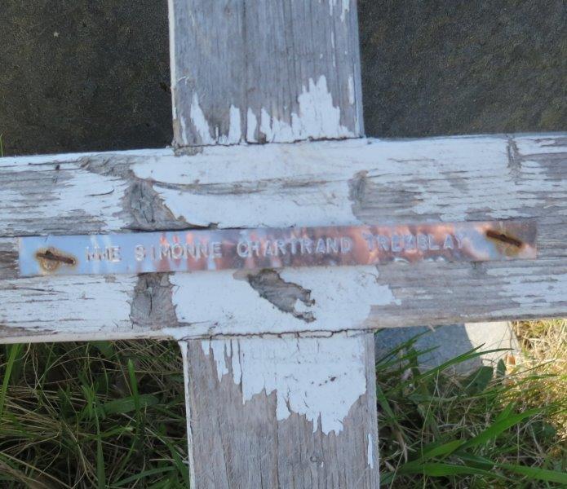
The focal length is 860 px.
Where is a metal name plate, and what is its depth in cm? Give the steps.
Pixel: (276, 248)
Endpoints: (23, 257), (533, 240)
Size in pixels = √((533 - 23)² + (257 - 240)²) = 510 px
Actual size ≈ 18.8 cm
Depth = focal length × actual size / size in pixels = 860 × 18.8 / 510 = 31.7 cm
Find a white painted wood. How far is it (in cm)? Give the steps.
Pixel: (283, 411)
Endpoints: (188, 407), (374, 416)
Size in pixels = √((374 - 188)² + (416 - 407)²) = 186 px
Actual size ≈ 6.9 cm
Depth = focal length × actual size / size in pixels = 860 × 6.9 / 186 = 31.9 cm
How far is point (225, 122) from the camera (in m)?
0.319
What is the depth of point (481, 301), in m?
0.321
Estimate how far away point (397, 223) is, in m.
0.319
